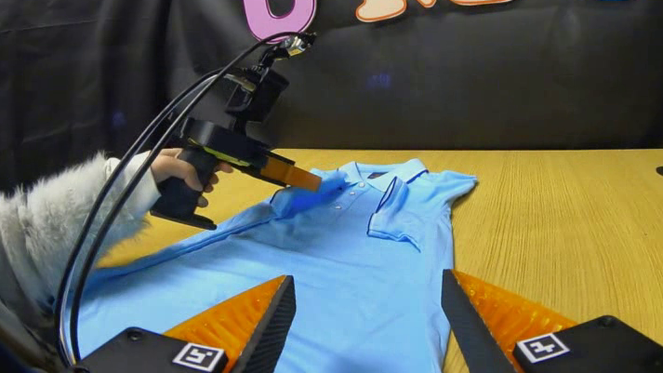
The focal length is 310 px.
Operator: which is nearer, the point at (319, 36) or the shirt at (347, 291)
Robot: shirt at (347, 291)
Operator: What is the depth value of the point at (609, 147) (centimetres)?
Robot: 42.1
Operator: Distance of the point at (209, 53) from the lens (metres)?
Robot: 0.799
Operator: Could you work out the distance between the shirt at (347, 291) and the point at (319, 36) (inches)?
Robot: 24.9
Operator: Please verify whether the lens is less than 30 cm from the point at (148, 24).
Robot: no
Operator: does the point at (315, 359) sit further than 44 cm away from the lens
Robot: no
